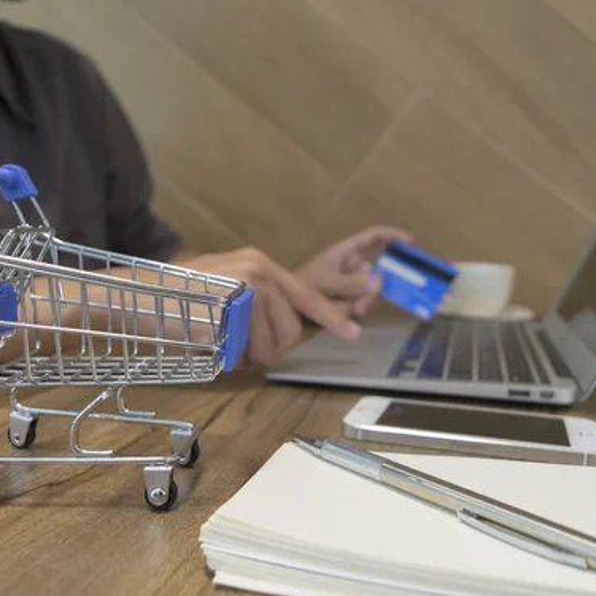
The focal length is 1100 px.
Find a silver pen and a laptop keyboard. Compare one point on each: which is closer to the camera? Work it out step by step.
Silver pen: pixel (491, 515), depth ≈ 39.3 cm
Laptop keyboard: pixel (471, 353), depth ≈ 65.4 cm
Compare the depths: 39.3 < 65.4
Closer to the camera: silver pen
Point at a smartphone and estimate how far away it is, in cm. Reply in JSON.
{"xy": [479, 429], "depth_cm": 50.5}
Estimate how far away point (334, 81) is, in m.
0.85
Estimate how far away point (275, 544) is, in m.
0.38
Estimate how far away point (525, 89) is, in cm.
82.8
